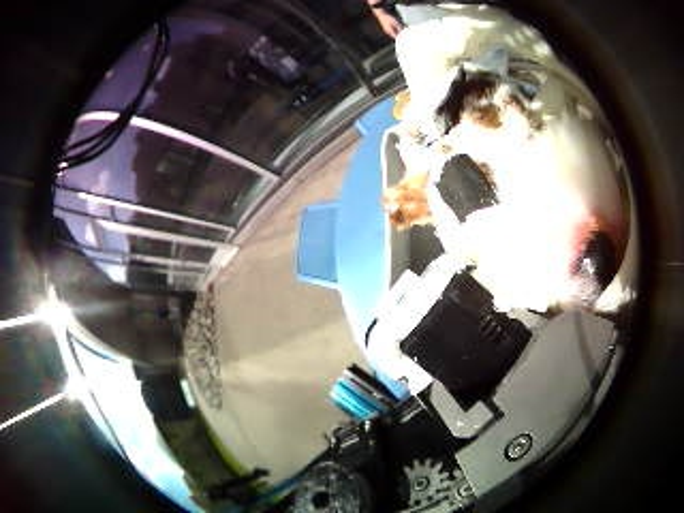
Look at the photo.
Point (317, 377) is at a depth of 1.3 m.
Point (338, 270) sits 0.4 m from the camera.
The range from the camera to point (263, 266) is 1.9 m.
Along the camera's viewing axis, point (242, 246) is 2.4 m out.
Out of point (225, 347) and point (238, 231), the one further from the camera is point (225, 347).
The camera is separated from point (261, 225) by 2.1 m.
